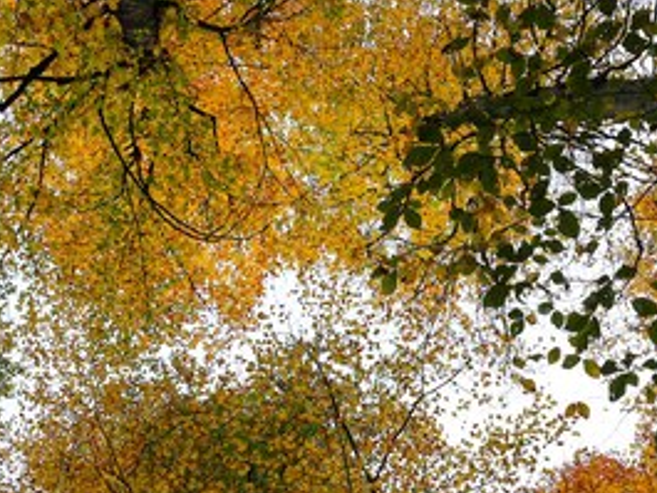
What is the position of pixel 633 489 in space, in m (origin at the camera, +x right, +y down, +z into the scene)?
(5.93, 4.84, 17.70)

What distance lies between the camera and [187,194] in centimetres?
960

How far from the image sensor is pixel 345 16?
10.1 metres

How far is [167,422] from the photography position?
1341 cm

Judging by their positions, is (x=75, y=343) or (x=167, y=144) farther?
(x=75, y=343)

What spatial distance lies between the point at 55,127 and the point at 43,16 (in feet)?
3.70

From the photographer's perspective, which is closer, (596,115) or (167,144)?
(596,115)

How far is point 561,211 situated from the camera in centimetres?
403

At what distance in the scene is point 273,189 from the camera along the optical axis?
1070 centimetres

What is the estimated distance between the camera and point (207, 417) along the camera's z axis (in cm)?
1330

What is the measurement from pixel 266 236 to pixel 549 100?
23.3ft

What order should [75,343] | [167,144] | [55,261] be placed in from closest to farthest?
[167,144]
[55,261]
[75,343]

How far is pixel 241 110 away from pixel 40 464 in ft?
21.3

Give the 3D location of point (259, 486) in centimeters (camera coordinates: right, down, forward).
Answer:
(-104, 357, 1247)

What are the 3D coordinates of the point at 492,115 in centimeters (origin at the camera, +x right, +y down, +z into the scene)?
(72, -59, 413)

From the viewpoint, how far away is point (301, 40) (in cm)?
1004

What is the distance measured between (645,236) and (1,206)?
9.39 meters

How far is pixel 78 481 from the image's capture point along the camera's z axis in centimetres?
1227

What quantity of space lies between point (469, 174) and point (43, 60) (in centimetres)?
483

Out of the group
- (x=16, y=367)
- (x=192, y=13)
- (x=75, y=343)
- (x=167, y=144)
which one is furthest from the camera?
(x=16, y=367)

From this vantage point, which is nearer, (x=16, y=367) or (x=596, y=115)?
(x=596, y=115)

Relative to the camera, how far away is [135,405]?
540 inches

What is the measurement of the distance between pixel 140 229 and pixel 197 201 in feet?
5.48
